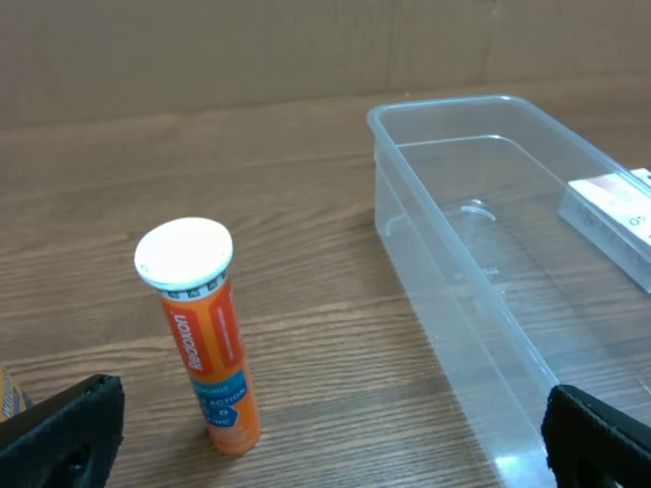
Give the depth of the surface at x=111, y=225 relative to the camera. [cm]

39.0

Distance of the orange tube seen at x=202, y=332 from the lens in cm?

16.5

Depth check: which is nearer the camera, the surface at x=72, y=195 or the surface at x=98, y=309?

surface at x=98, y=309

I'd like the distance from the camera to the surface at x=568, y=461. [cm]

8.5

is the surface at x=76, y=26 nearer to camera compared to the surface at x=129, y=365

No.

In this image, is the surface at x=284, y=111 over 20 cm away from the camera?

Yes.

